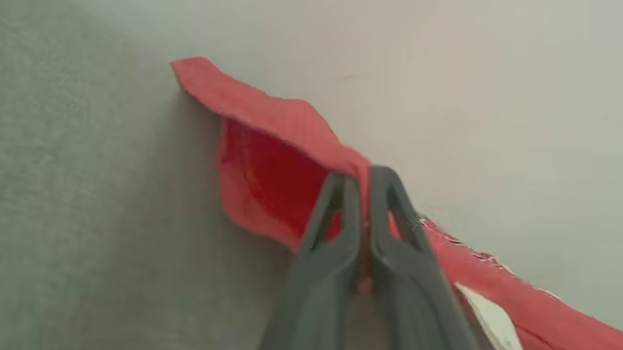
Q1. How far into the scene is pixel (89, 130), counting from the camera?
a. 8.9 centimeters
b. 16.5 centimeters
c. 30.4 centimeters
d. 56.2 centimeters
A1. b. 16.5 centimeters

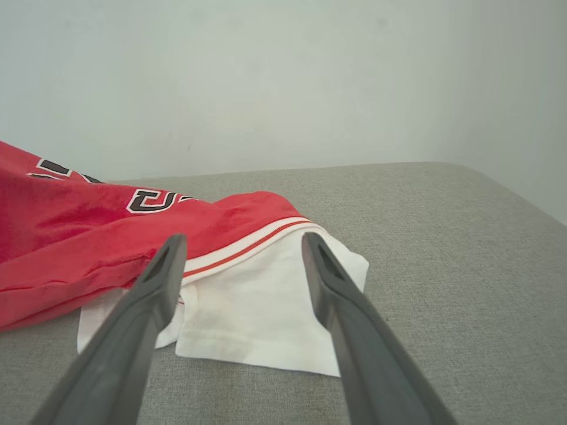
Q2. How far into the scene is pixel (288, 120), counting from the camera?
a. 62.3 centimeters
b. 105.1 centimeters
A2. a. 62.3 centimeters

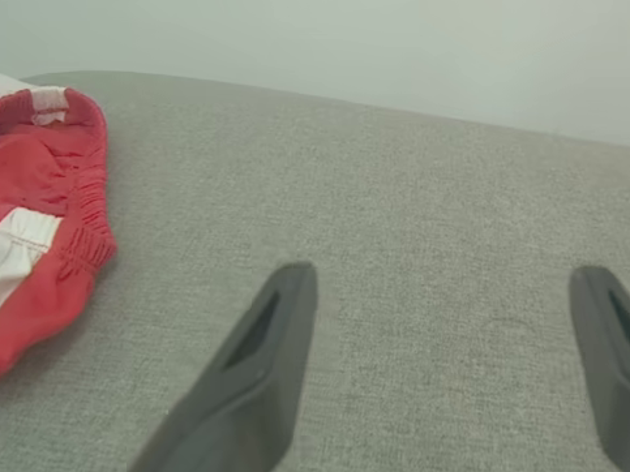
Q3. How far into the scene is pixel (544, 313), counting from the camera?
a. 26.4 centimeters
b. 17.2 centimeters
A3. a. 26.4 centimeters

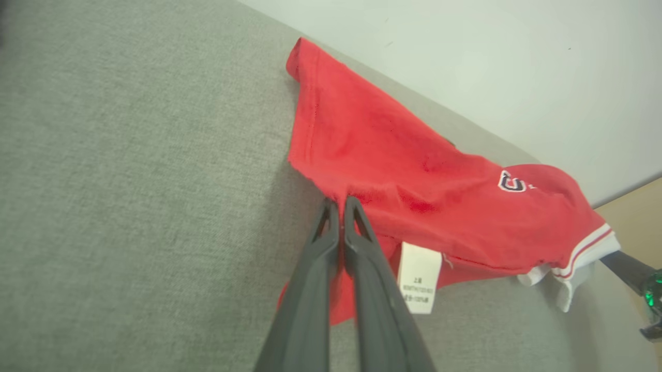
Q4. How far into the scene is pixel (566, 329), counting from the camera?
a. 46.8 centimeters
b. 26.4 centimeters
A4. b. 26.4 centimeters

